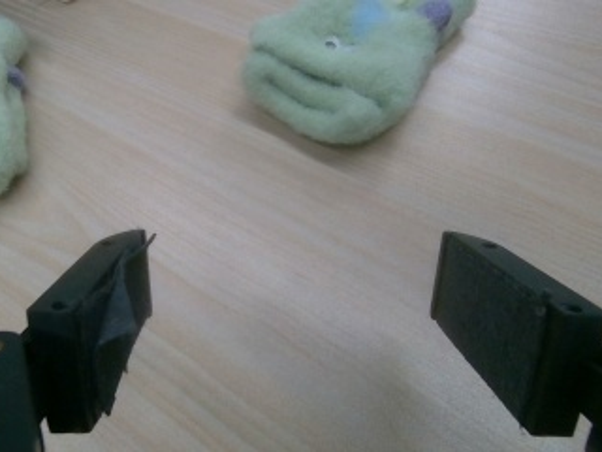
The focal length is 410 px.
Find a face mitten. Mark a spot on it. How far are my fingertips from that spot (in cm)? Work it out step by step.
Where the fingertips would meet: at (285, 249), depth: about 11.2 cm
Face mitten: at (341, 55), depth: about 16.1 cm
Forward = object depth - fingertip depth = 16.1 - 11.2 = 4.9 cm
Right of the fingertips: about 2.6 cm
Down from the fingertips: about -7.4 cm
Straight-line distance = sqrt(forward^2 + right^2 + down^2) = sqrt(4.9^2 + 2.6^2 + (-7.4)^2) = 9.2 cm
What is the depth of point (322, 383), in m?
0.12
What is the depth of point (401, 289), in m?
0.13
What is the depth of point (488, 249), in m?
0.08
